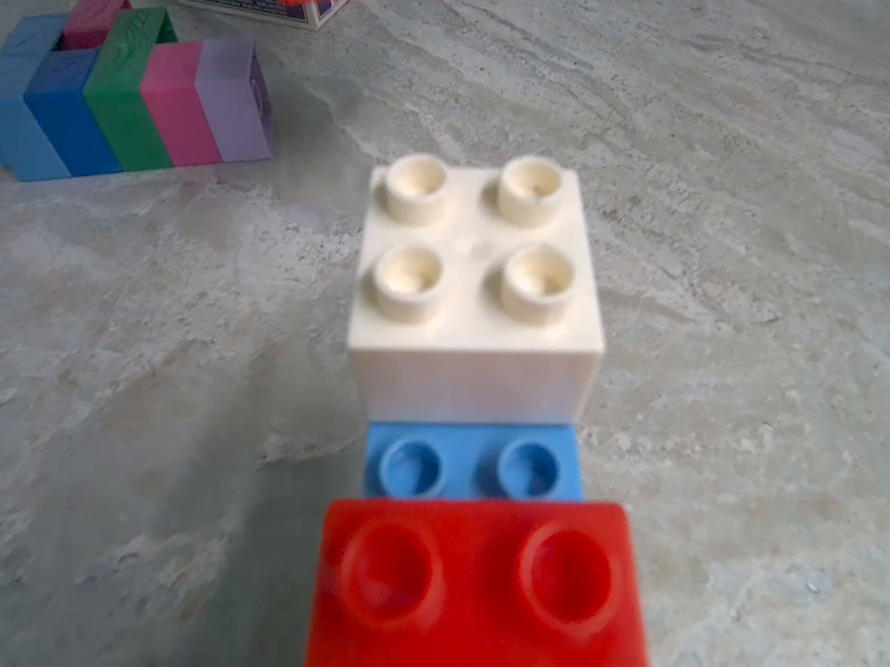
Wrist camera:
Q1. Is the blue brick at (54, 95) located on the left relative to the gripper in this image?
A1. Yes

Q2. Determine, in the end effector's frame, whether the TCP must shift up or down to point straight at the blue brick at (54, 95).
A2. Up

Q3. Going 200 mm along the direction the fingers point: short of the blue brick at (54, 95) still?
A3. No

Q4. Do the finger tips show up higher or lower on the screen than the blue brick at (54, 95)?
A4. Lower

